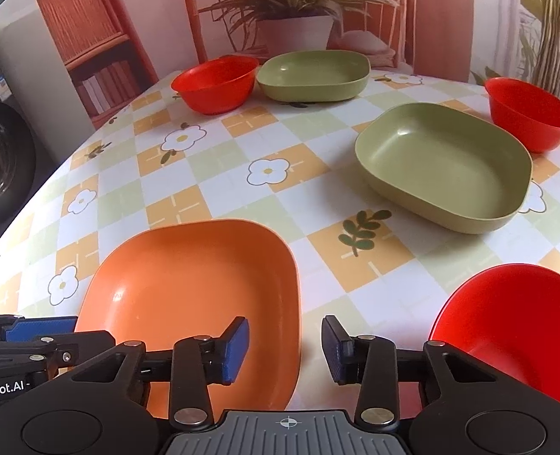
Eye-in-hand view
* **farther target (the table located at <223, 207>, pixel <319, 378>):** the table located at <223, 207>
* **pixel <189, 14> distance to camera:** 51.3cm
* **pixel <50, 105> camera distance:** 103.6cm
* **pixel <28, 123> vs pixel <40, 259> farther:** pixel <28, 123>
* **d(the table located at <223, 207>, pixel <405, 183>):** 15.8cm
